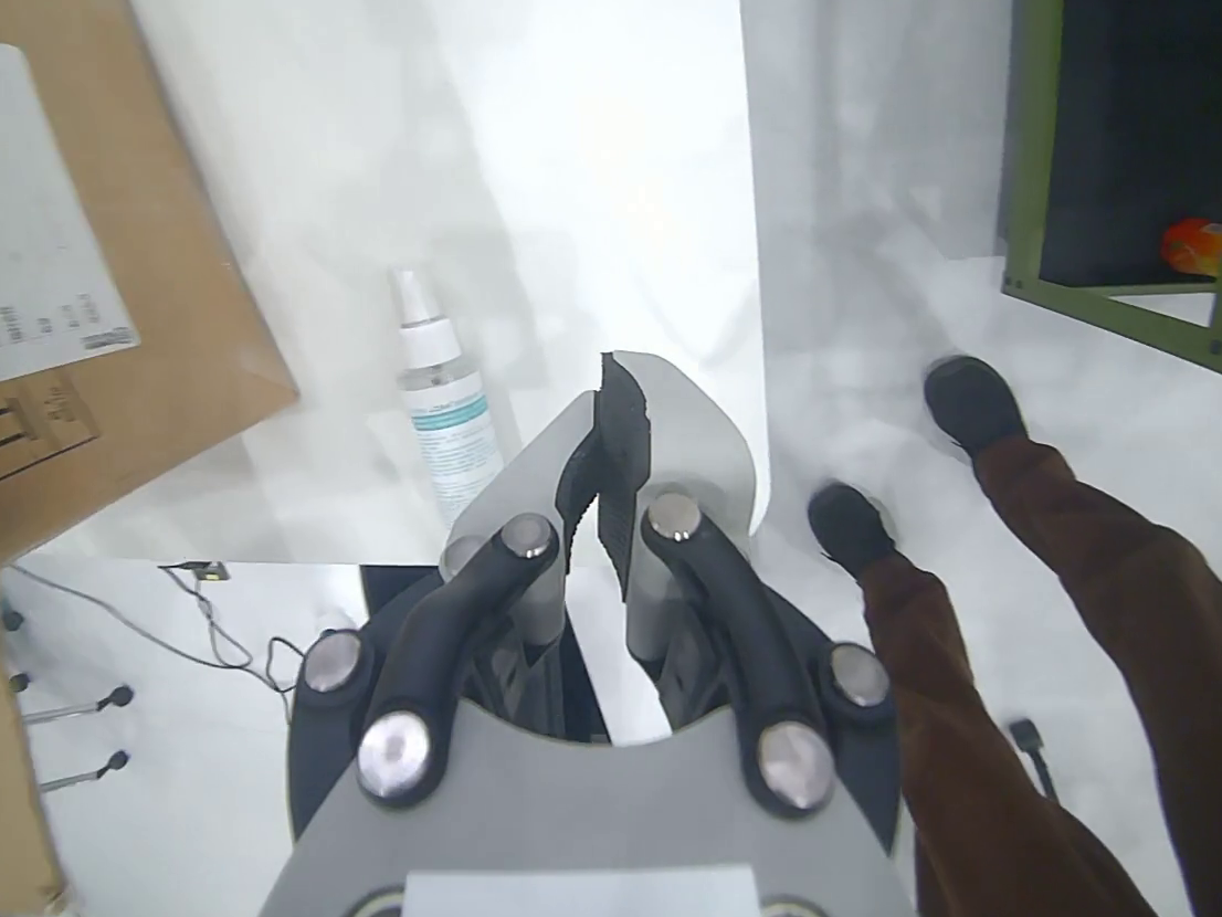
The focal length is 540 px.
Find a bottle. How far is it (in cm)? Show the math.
Location: (443, 392)
Endpoints: (404, 403), (479, 377)
Size in pixels = sqrt((479 - 404)^2 + (403 - 377)^2) = 79 px
Real size ≈ 3.6 cm
Distance from the camera = focal length * real size / size in pixels = 540 * 3.6 / 79 = 24.6 cm
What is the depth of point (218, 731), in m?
1.535
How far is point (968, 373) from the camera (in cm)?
75.9
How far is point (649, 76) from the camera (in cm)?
21.0
